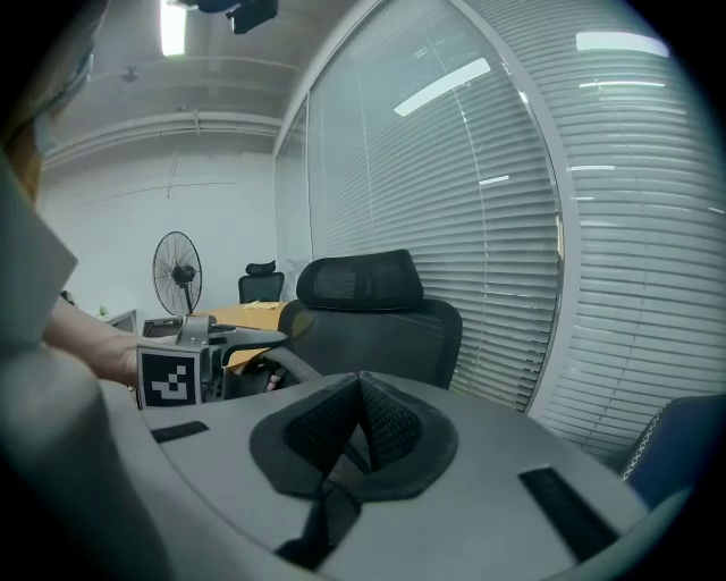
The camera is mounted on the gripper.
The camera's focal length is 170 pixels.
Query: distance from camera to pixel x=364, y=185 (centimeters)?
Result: The depth is 59.7 centimeters.
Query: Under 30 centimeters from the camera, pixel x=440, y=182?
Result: no
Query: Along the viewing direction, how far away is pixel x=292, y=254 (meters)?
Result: Its depth is about 1.380 meters.
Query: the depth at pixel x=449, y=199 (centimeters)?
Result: Somewhere near 37.2 centimeters.
